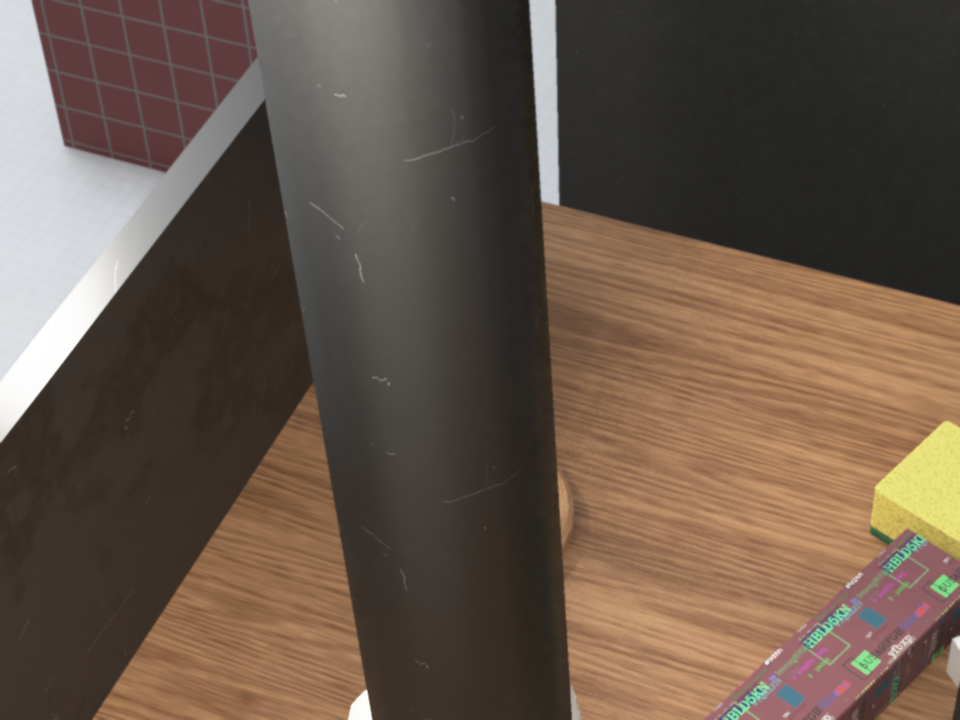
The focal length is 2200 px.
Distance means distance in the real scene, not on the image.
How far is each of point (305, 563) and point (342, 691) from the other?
0.091 m

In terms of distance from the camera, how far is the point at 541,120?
2753 mm

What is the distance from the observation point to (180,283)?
43.79 inches

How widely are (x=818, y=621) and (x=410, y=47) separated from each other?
0.588m

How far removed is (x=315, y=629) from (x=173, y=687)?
8.2 cm

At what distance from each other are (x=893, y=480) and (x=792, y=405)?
0.111 meters

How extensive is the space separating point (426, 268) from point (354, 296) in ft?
0.094

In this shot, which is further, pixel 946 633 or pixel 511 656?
pixel 946 633

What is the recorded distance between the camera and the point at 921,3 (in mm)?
1492

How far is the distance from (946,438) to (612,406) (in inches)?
7.77

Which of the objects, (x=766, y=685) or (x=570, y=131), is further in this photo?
(x=570, y=131)

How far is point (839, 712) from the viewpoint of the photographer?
1087 millimetres

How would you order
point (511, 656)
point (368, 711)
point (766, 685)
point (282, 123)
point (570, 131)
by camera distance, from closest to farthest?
point (282, 123) → point (511, 656) → point (368, 711) → point (766, 685) → point (570, 131)

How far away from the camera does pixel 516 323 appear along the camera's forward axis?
0.717 m

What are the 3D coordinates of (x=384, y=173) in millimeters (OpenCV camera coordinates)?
(-28, -55, 651)

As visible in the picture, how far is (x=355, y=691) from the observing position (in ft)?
3.787

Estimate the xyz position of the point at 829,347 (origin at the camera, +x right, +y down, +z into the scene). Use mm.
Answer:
(210, -7, 1318)

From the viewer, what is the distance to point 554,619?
0.845 m

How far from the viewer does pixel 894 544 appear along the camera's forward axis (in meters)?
1.161

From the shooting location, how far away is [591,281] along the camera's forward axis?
4.483ft

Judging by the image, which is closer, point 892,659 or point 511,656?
point 511,656

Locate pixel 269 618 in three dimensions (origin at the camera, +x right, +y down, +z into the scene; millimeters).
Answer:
(-114, 140, 1190)

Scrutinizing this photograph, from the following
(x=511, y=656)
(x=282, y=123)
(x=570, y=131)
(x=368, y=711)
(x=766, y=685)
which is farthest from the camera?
(x=570, y=131)
